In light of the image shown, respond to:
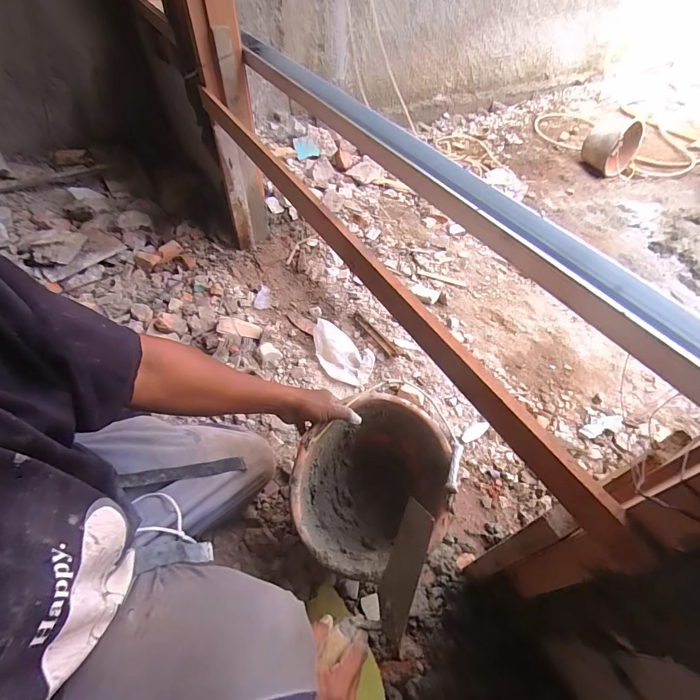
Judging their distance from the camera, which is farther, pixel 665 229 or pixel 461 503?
pixel 665 229

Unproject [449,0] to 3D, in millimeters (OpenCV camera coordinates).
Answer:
(469, -1652, 1782)

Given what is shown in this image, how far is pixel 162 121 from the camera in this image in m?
1.423

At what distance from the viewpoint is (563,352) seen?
1066mm

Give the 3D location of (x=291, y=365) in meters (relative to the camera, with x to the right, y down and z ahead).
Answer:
(-0.155, 0.042, 1.005)

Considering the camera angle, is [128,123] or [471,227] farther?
[128,123]

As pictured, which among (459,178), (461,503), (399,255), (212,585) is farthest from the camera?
(399,255)

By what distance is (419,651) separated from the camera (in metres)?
0.623

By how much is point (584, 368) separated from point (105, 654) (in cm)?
113.7

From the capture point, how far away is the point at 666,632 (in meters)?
0.371

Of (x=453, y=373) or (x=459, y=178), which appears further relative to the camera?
(x=459, y=178)

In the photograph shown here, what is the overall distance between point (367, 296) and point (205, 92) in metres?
0.661

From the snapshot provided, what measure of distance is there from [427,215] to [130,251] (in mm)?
1069

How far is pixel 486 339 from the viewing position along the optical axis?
1.090 metres

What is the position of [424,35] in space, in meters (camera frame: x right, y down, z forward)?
(0.378, -1.588, 1.907)

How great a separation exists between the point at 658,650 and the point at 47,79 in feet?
6.821

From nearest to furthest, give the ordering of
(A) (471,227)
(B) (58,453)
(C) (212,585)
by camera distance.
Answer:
(B) (58,453), (C) (212,585), (A) (471,227)

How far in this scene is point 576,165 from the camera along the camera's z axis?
202.9 centimetres

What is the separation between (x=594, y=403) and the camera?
0.990 metres

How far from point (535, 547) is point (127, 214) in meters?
1.409

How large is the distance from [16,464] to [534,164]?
2458 millimetres

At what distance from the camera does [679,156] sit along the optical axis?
6.614 feet

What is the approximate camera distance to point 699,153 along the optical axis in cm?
203.1
